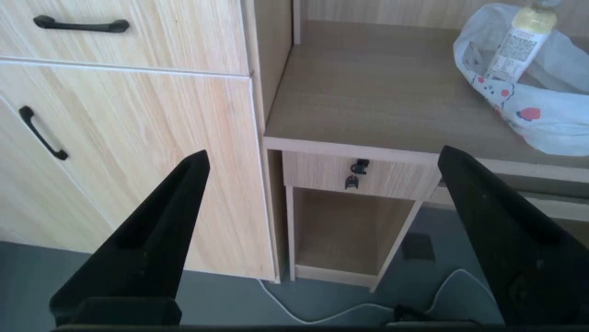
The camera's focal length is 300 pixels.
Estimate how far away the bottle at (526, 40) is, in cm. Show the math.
Actual size ≈ 5.8 cm
Edges: (509, 30), (539, 48)
Size in the image = √((539 − 509)² + (48 − 30)²) = 35 px
Distance from the camera = focal length × actual size / size in the image = 300 × 5.8 / 35 = 49.7 cm
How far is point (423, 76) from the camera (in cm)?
60.7
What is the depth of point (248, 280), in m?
1.007
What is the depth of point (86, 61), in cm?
42.6
